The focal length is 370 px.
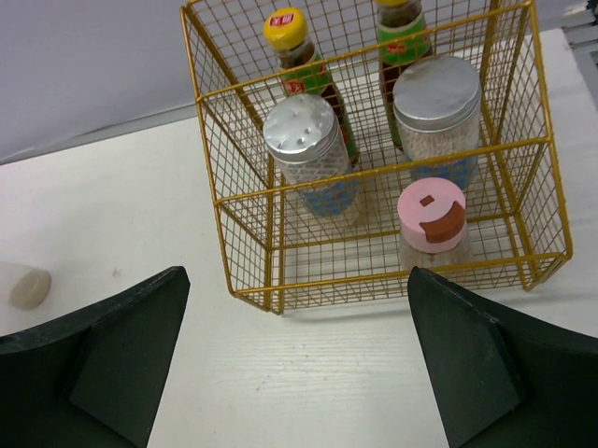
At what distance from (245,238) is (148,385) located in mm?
366

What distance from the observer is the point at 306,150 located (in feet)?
0.872

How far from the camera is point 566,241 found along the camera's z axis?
0.790 feet

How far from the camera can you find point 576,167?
375 millimetres

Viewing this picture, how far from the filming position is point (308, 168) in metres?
0.282

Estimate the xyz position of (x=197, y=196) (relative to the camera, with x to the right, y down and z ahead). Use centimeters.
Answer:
(-14.0, -3.7, 52.6)

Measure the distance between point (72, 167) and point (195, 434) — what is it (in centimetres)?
51.0

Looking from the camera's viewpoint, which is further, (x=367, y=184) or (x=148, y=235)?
(x=148, y=235)

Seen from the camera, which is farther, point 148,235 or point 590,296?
point 148,235

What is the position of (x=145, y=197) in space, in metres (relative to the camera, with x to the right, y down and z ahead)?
(-0.230, -0.039, 0.561)

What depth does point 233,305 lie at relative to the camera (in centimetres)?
43.7

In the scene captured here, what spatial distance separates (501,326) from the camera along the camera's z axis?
82mm

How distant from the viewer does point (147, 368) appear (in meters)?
0.112

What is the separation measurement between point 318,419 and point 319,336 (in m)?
0.079

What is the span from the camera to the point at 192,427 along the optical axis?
1.290 feet

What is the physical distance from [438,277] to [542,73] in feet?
0.652

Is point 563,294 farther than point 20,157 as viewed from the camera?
No
